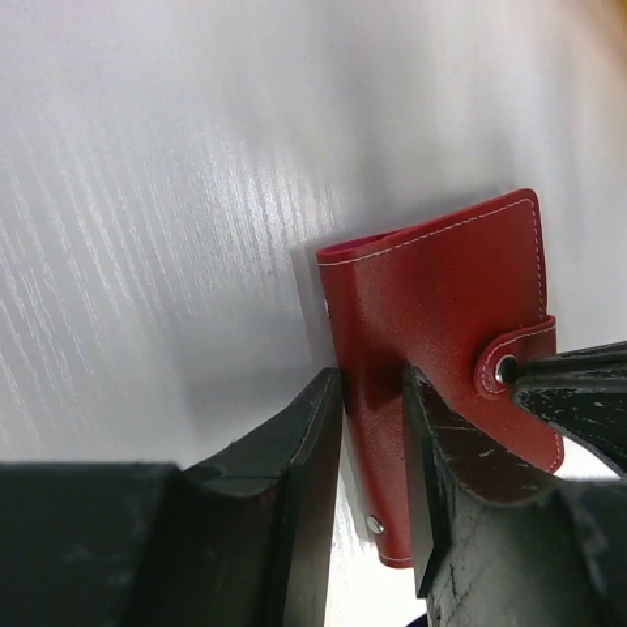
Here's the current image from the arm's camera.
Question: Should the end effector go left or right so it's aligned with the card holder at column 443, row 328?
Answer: Right.

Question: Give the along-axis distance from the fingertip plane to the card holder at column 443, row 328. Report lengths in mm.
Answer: Approx. 13 mm.

